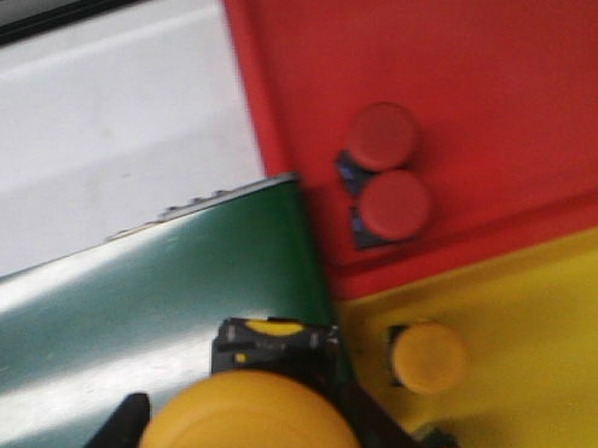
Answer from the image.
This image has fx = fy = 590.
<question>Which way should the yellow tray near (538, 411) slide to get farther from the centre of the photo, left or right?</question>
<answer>right</answer>
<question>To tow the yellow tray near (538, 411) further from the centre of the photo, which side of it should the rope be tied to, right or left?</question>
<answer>right</answer>
